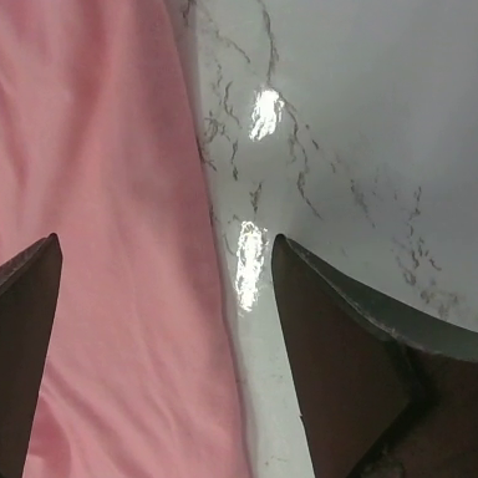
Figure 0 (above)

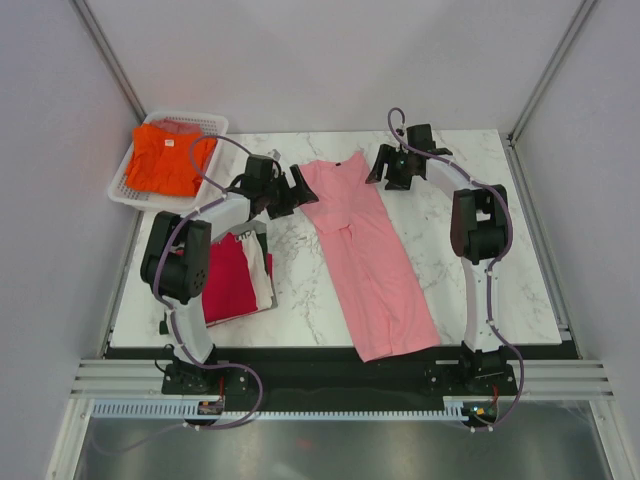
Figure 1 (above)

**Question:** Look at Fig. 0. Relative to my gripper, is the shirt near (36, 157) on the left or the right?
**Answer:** left

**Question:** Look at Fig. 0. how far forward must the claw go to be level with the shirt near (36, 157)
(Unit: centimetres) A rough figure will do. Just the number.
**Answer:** 5

